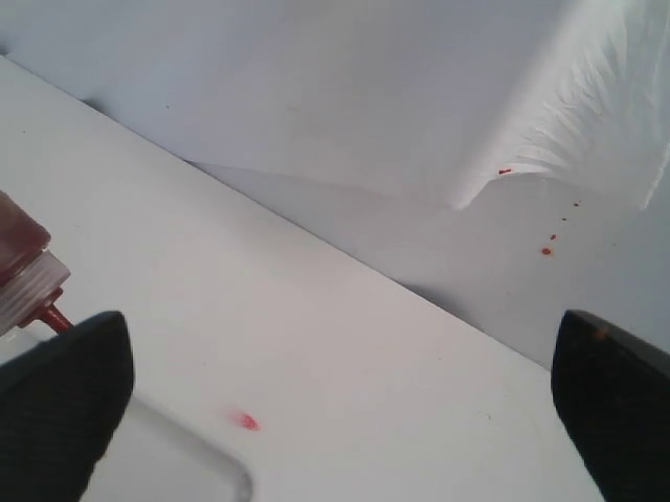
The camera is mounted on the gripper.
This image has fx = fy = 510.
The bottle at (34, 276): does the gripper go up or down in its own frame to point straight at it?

It's down.

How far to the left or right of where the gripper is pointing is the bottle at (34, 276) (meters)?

Roughly 0.161 m to the left.

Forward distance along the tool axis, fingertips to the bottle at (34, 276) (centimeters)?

Still 15.5 cm.

